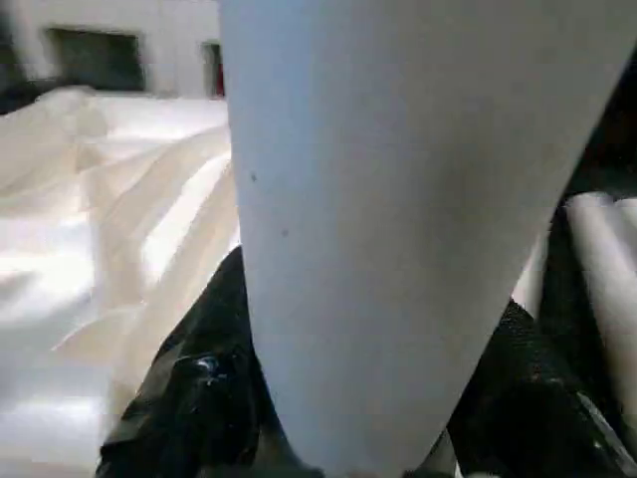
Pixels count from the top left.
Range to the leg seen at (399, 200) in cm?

4.5

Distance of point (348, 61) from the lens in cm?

3.9

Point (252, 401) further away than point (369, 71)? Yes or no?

Yes

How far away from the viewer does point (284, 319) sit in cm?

6.0

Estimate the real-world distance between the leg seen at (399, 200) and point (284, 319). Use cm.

2.7

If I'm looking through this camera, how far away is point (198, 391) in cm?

6.1

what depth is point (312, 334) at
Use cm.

5.9

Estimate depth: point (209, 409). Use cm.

6.1

